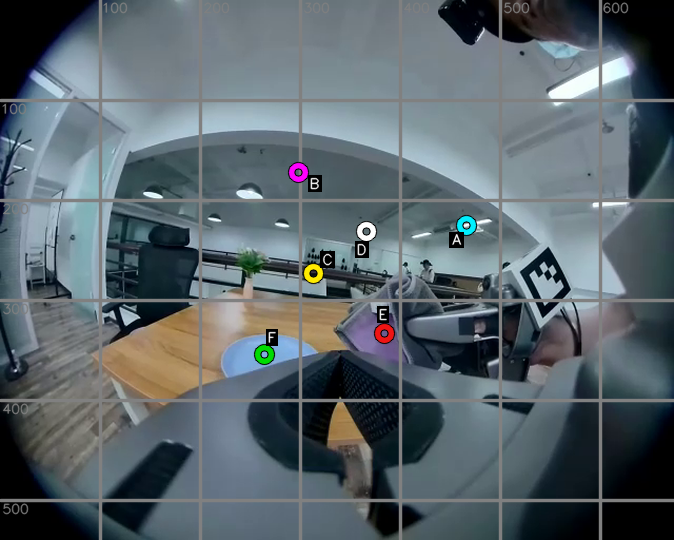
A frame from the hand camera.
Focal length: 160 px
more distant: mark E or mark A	Mark A.
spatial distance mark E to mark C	1.09 m.
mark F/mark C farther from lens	Mark C.
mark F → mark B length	3.99 m.
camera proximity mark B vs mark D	Mark B.
